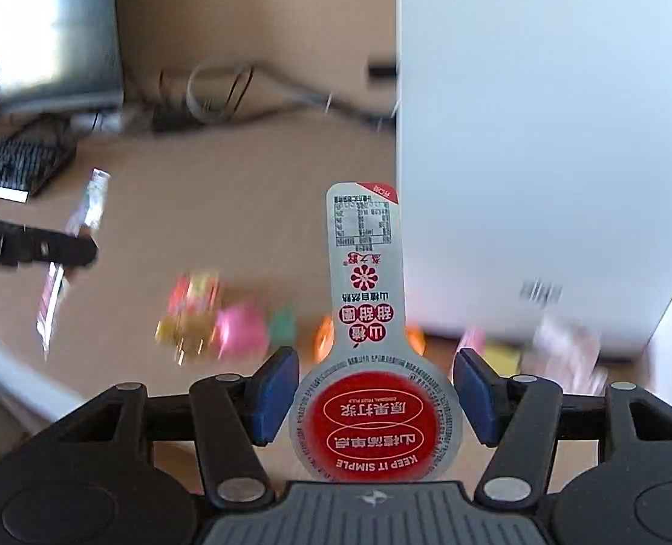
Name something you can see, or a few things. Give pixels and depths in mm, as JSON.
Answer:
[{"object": "lollipop", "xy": [373, 386], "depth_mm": 114}]

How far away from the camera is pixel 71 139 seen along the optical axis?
809 mm

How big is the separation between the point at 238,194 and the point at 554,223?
0.424 metres

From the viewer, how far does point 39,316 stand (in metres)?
0.438

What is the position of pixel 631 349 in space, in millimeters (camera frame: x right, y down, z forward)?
(245, 68, 318)

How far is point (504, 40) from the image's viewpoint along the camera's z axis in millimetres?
207

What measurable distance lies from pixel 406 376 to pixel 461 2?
0.633 feet

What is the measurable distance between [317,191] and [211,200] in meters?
0.143

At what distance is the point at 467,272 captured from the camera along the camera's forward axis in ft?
1.048

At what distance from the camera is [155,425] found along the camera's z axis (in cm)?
8.4

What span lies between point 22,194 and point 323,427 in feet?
2.543

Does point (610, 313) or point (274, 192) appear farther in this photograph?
point (274, 192)

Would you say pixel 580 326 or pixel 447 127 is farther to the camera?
pixel 580 326

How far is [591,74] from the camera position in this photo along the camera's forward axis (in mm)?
203

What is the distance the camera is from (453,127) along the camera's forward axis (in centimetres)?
25.2

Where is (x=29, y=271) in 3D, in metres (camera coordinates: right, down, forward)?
(-0.407, 0.004, 0.502)

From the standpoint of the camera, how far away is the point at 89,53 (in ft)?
2.126

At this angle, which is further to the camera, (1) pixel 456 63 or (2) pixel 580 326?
(2) pixel 580 326
